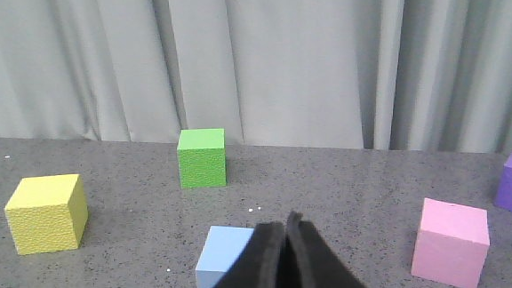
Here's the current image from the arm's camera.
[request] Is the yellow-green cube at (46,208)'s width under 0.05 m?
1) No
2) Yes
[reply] 1) No
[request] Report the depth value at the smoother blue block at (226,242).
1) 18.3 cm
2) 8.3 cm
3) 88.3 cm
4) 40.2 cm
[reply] 4) 40.2 cm
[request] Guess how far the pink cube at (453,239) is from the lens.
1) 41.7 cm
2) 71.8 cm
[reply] 1) 41.7 cm
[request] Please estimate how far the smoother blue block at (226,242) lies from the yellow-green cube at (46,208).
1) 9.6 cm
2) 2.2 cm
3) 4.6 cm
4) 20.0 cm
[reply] 4) 20.0 cm
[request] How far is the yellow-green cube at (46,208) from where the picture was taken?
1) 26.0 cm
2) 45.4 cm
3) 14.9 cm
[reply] 2) 45.4 cm
